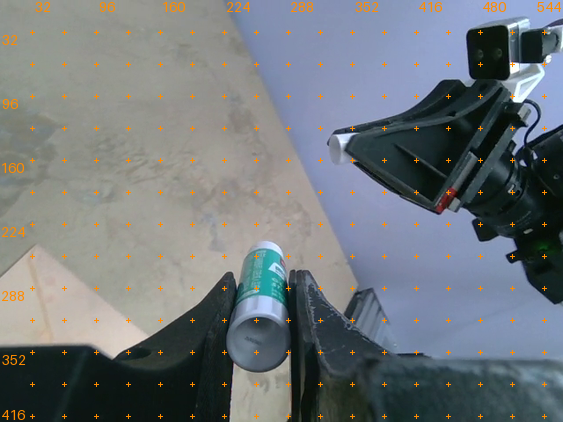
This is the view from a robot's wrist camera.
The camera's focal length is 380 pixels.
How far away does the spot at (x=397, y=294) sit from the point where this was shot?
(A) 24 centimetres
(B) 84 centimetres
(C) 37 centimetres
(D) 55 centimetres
B

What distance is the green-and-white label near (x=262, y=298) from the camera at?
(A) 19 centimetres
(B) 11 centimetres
B

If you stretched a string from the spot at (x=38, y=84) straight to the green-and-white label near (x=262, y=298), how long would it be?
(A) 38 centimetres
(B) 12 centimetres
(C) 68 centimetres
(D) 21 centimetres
A

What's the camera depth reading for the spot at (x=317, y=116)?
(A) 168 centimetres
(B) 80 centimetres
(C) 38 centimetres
B

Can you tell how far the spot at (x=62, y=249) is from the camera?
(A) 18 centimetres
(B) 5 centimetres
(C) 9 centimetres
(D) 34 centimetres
D

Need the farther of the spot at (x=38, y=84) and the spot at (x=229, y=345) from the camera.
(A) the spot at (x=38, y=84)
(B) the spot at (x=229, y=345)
A

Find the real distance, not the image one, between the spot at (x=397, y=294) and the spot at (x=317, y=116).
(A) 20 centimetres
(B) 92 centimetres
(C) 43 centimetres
C

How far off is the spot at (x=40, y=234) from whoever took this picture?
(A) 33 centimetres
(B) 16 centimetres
A

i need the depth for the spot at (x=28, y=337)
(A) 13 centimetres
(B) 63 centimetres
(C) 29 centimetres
C

